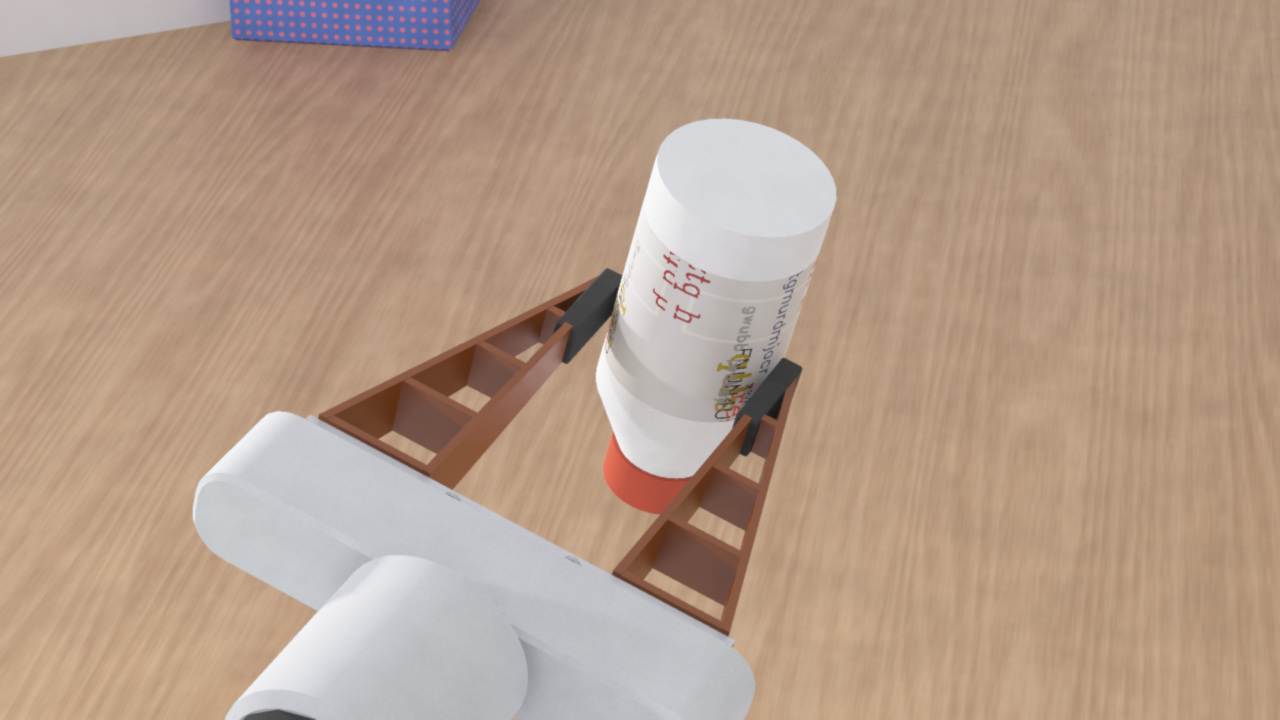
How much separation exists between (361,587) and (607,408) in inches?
5.72

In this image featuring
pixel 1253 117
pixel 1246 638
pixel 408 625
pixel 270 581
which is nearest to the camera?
pixel 408 625

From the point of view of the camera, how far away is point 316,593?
2.598 ft

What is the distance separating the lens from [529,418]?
8.755 feet

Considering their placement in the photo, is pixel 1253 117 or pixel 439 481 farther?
pixel 1253 117

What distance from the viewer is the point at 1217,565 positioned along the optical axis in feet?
8.036

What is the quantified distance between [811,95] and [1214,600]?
3.337 ft

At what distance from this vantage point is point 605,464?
914 mm

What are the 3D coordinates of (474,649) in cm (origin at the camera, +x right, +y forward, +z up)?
(-3.8, 75.1, -6.6)

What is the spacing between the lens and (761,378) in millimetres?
871

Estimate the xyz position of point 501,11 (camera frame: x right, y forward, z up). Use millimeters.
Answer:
(-148, 3504, 373)

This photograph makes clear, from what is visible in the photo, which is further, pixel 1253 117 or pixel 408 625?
pixel 1253 117

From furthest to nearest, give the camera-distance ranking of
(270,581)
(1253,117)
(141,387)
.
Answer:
(1253,117) > (141,387) > (270,581)

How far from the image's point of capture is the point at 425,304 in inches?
112.64

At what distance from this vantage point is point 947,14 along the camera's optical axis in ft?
11.438

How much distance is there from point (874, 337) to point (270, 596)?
636 millimetres

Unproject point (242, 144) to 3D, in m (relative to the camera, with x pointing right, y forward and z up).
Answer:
(-0.387, 3.184, 0.210)

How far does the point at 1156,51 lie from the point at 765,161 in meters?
2.594

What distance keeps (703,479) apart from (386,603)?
113 millimetres

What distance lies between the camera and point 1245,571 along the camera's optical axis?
2441mm

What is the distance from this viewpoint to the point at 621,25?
3.464 metres

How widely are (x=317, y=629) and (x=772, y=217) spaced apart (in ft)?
0.561
